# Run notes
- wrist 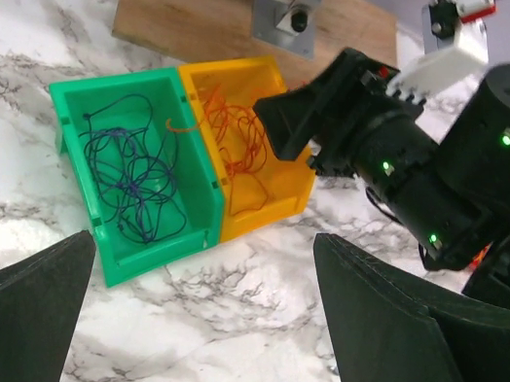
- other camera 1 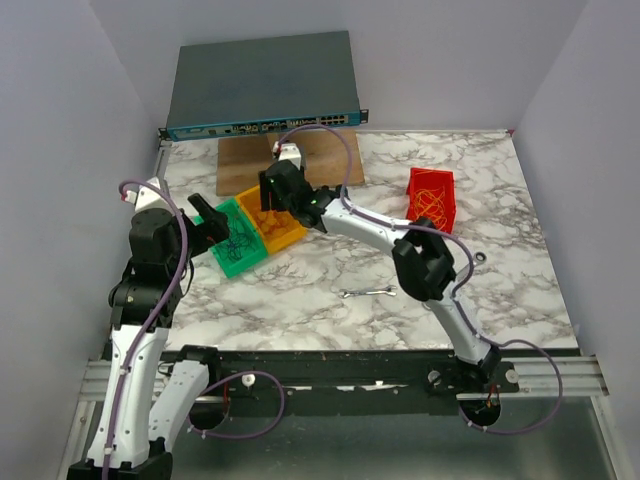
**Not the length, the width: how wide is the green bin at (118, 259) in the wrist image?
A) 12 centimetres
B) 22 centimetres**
A

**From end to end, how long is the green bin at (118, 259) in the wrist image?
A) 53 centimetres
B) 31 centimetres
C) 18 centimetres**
C

